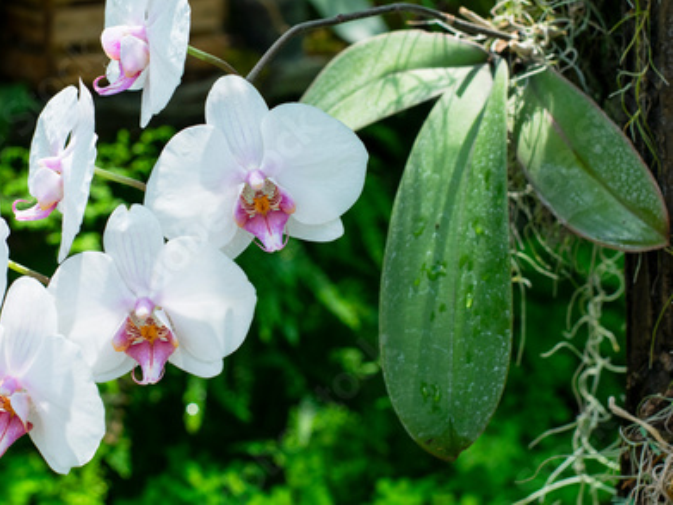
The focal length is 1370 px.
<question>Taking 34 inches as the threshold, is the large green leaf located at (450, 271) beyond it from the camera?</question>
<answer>no</answer>
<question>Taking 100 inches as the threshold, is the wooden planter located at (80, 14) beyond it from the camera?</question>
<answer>no</answer>
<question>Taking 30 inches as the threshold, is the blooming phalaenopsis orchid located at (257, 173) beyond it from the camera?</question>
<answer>no</answer>
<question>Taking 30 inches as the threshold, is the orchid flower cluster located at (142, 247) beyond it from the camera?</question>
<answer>no</answer>
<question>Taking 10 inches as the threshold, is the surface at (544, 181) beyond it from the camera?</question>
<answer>yes</answer>
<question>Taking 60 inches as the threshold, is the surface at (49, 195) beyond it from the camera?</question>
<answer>no</answer>
